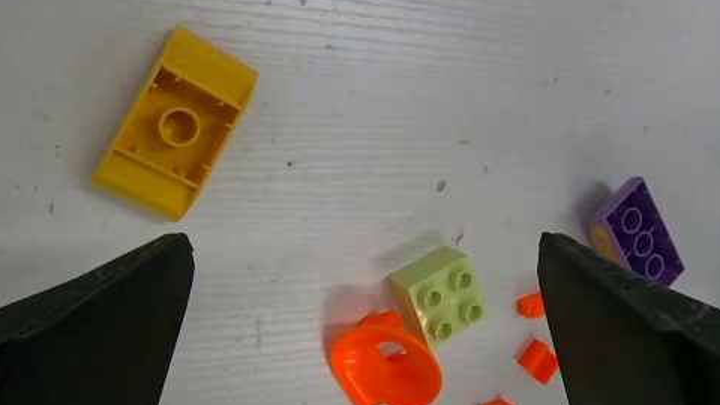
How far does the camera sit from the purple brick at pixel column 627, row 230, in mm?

~289 millimetres

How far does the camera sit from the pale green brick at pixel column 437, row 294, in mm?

~245 millimetres

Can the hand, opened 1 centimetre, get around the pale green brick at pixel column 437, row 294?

no

